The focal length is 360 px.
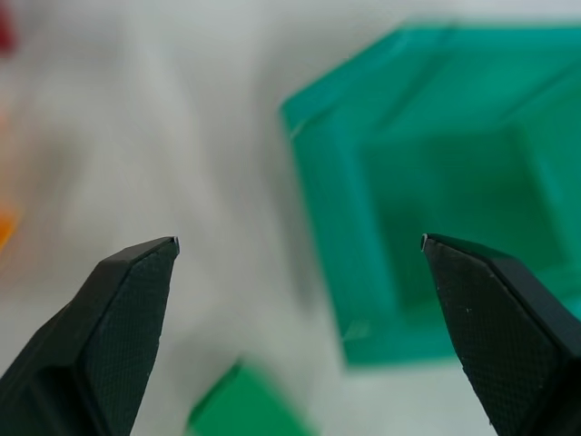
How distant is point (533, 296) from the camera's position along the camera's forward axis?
0.210 feet

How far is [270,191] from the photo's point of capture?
187 millimetres

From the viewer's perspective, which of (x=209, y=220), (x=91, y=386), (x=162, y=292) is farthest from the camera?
(x=209, y=220)

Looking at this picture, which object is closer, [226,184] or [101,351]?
[101,351]

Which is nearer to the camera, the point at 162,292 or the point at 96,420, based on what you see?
the point at 96,420

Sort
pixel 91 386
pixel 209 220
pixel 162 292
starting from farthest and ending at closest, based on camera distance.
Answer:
1. pixel 209 220
2. pixel 162 292
3. pixel 91 386

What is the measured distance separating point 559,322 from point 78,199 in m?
0.179

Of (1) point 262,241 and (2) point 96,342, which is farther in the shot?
(1) point 262,241

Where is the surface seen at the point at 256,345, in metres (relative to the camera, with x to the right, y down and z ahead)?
(-0.013, 0.056, 0.156)

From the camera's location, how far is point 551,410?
59 millimetres

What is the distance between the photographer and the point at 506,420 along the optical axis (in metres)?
0.067

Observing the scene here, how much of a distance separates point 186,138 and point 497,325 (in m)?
0.159

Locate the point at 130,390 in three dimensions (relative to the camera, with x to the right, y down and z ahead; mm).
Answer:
(-31, 35, 71)

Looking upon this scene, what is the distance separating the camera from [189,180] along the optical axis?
178 mm

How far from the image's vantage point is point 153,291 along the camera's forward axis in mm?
85

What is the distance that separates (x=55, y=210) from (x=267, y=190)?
0.099 m

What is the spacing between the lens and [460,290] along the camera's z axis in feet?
0.272

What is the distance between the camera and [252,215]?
182 mm

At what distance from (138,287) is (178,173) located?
0.110m

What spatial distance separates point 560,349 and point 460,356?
0.029 meters

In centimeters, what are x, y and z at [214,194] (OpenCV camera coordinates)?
(-3.5, -1.1, 17.9)

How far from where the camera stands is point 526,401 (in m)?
0.063
